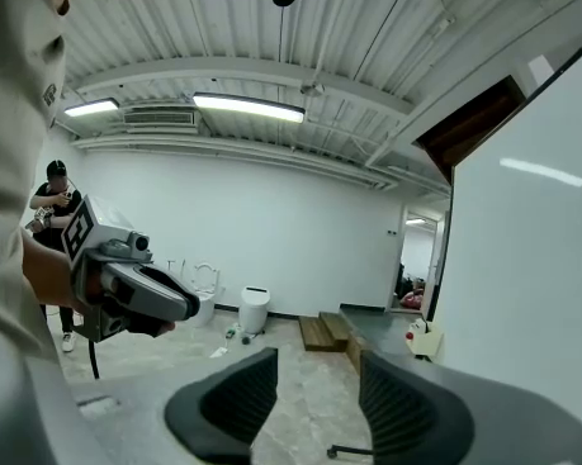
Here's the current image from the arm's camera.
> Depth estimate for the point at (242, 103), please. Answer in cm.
176.6 centimetres, roughly.
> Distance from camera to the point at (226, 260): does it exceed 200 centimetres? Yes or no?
yes
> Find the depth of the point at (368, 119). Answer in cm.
208.0 centimetres.
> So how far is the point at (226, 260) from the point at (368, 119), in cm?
Around 280.3 centimetres.
